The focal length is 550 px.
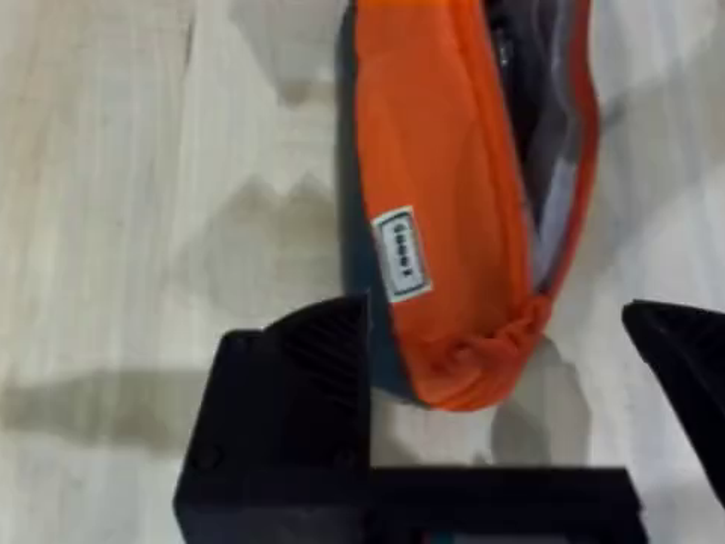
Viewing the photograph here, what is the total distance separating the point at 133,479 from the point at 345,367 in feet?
0.410

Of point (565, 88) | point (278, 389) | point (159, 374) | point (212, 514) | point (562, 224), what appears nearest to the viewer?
point (212, 514)

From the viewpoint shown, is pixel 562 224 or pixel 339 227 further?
pixel 339 227

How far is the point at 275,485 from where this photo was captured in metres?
0.113

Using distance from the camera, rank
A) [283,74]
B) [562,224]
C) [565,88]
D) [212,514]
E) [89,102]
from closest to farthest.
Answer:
[212,514] < [562,224] < [565,88] < [89,102] < [283,74]

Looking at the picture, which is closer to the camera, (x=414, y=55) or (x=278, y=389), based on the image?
(x=278, y=389)

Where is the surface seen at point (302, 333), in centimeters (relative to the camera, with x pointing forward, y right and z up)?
(16.5, -1.8, -1.8)

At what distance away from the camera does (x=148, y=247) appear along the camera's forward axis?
0.250 metres

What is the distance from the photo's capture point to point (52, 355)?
9.09 inches

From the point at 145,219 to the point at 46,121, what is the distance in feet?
0.211

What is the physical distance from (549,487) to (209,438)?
2.99 inches

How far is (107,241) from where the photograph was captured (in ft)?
0.813

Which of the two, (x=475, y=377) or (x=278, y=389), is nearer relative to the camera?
(x=278, y=389)

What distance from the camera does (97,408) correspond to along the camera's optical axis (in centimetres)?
22.9

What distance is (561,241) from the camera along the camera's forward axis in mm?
184

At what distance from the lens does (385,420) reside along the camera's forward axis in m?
0.251

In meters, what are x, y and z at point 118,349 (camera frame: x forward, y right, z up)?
(0.237, -0.104, -0.033)

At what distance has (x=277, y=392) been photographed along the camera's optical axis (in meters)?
0.140

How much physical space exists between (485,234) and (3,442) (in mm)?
202

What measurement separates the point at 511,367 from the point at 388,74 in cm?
11.5

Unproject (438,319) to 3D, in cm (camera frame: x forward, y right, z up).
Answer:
(19.3, 2.7, -1.7)

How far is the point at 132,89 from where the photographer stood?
268mm

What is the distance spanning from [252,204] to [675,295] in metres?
0.233
